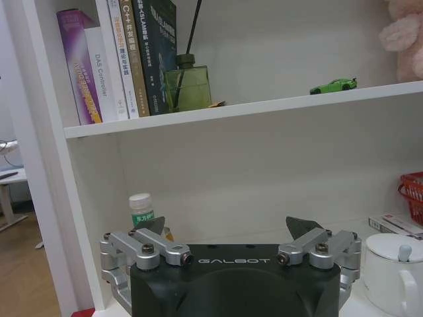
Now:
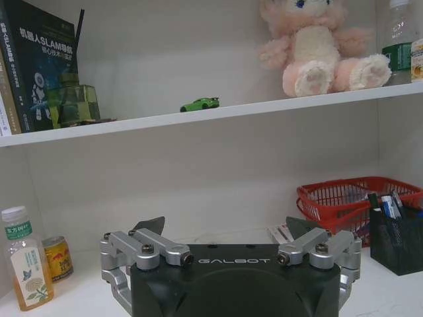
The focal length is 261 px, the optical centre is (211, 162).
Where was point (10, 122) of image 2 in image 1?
[139, 104]
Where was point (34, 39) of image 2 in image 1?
[156, 18]
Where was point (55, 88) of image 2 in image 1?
[168, 70]
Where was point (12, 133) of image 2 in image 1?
[140, 115]
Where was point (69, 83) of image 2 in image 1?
[186, 65]
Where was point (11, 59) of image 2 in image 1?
[145, 37]
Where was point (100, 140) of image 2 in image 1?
[196, 128]
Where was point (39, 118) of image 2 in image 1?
[164, 100]
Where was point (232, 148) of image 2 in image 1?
[332, 136]
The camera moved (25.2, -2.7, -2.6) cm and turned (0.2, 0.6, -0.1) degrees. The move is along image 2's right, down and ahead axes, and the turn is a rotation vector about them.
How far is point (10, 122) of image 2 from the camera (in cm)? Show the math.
Match in image 1: (139, 104)
Lens distortion: small
With the camera's turn undone = (139, 104) rotated by (-0.2, -0.6, 0.1) degrees = (136, 105)
Disparity in x = 136 - 10 = 126 px
Pixels from centre = 136 - 211 = -75 px
Depth = (focal length × move right - pixels from centre × move ahead) / disparity = (261 × 25.2 - (-75) × (-2.6)) / 126 = (6577.2 - 195) / 126 = 6382.2 / 126 = 50.7 cm
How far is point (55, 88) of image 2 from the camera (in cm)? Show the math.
Match in image 1: (168, 70)
Lens distortion: small
With the camera's turn undone = (168, 70) rotated by (-0.2, -0.6, 0.1) degrees = (165, 71)
Disparity in x = 165 - 55 = 110 px
Pixels from centre = 165 - 211 = -46 px
Depth = (focal length × move right - pixels from centre × move ahead) / disparity = (261 × 25.2 - (-46) × (-2.6)) / 110 = (6577.2 - 119.6) / 110 = 6457.6 / 110 = 58.7 cm
